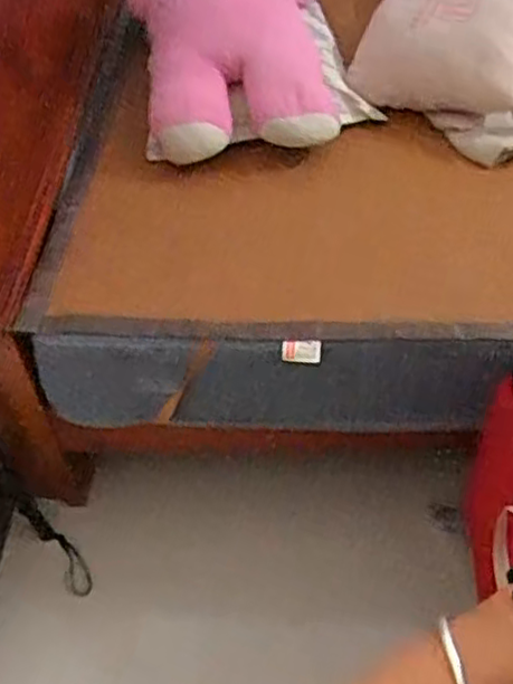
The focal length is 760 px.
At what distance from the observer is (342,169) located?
1.30m

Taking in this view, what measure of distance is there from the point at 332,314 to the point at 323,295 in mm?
51

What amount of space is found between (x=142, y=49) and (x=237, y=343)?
25.81 inches

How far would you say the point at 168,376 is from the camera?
1110 millimetres

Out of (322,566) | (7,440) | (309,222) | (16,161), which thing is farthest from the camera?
(322,566)

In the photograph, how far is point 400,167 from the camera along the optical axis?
129.3 centimetres

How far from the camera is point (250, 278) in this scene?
1.44 metres

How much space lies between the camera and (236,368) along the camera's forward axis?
1091 millimetres

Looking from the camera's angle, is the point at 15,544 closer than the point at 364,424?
No

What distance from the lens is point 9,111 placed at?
1068 millimetres

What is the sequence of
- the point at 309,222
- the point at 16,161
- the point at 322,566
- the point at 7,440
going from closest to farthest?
the point at 16,161, the point at 7,440, the point at 309,222, the point at 322,566

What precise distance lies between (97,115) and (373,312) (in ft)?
2.14

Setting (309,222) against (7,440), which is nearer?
(7,440)

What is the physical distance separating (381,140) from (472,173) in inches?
6.54

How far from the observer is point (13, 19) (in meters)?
1.04

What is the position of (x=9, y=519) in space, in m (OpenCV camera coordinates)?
(-0.443, 0.317, 1.360)

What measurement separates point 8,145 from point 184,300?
452 mm

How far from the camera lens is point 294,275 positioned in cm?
143.1

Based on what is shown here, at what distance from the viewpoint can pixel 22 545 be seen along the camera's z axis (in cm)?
141.4

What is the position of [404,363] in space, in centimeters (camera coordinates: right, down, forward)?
(20.1, 2.9, 104.0)

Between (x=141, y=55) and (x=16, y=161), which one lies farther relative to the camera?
(x=141, y=55)

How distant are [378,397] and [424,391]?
0.07m

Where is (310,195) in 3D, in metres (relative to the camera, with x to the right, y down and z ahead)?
(0.095, -0.259, 1.324)
